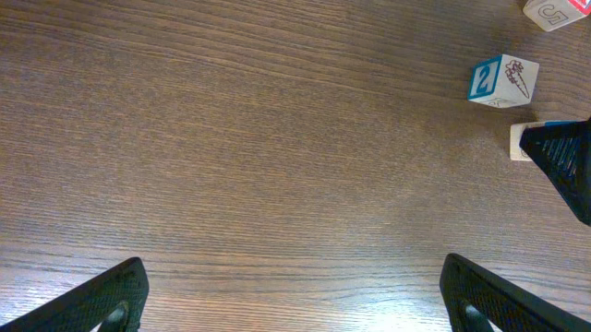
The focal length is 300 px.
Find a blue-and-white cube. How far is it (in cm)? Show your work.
Location: (503, 75)
Edge pixels: (497, 106), (509, 56)
Size in the image = √((509 − 497)² + (106 − 56)²) = 51 px
Physical size ≈ 3.7 cm
Distance = focal length × physical size ÷ size in the image = 300 × 3.7 ÷ 51 = 21.8 cm
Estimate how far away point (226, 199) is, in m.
0.227
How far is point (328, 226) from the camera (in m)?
0.238
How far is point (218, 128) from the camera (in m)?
0.224
